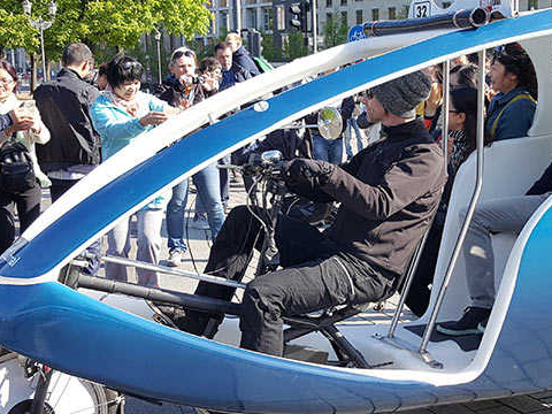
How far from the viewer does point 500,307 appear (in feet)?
12.6

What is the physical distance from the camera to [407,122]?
4082 mm

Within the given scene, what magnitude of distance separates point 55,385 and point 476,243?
5.95 ft

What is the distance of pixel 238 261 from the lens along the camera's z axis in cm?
427

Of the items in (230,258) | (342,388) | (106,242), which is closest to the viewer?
(342,388)

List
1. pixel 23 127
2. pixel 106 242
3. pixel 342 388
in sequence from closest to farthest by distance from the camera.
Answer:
pixel 342 388 < pixel 23 127 < pixel 106 242

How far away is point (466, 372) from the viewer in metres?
3.85

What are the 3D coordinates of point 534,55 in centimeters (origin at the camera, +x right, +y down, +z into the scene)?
(125, -74, 507)

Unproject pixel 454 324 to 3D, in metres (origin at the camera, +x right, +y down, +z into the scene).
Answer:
(0.76, 0.51, 4.50)

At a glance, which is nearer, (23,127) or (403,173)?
(403,173)

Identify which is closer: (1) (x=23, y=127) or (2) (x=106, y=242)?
(1) (x=23, y=127)

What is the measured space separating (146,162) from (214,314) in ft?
2.48

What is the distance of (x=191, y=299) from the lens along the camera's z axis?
3944mm

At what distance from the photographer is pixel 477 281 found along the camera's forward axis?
450cm

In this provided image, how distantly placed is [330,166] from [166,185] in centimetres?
59

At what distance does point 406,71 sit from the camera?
356 centimetres

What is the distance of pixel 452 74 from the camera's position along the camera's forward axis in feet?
23.5

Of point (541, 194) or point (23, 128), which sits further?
point (23, 128)

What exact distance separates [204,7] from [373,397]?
142 feet

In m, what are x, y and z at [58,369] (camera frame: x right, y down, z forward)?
(-0.66, 0.50, 3.35)

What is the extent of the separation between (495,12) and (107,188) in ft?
4.80

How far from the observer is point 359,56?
3.89 m

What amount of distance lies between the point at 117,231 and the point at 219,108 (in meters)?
2.49
